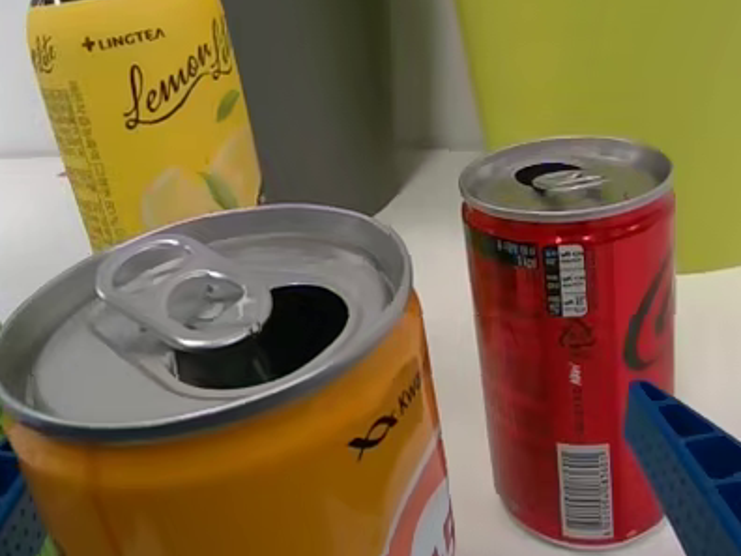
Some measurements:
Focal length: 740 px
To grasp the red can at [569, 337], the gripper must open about 2 in.
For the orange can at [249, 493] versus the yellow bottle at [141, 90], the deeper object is the yellow bottle.
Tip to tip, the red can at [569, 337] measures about 4 in.
